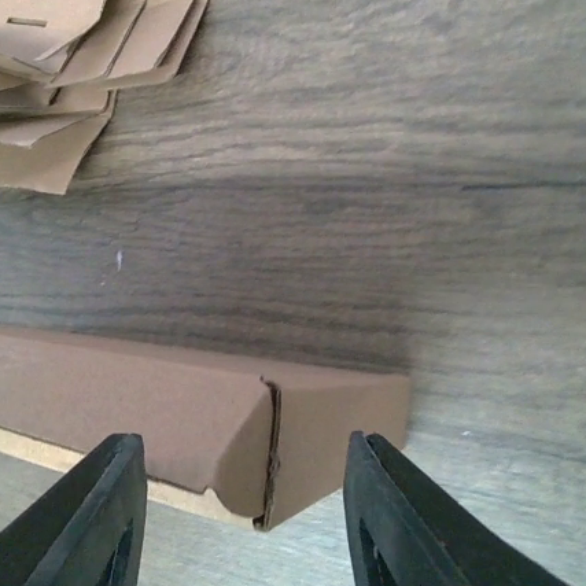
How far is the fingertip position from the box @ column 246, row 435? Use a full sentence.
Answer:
The straight-line distance between the gripper tips and the box @ column 246, row 435 is 16 mm.
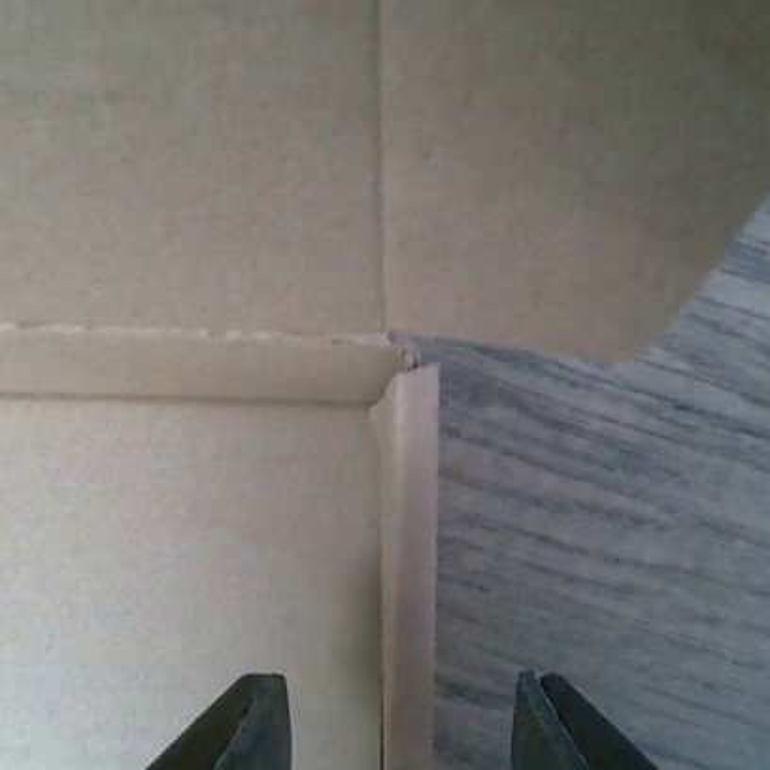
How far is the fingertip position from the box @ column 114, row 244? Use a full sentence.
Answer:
The straight-line distance between the gripper tips and the box @ column 114, row 244 is 85 mm.
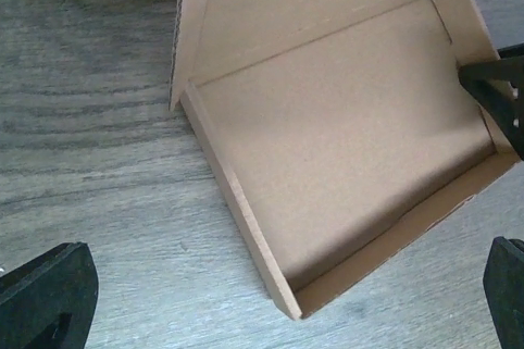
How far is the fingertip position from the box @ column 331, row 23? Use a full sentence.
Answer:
The straight-line distance between the gripper tips and the box @ column 331, row 23 is 176 mm.
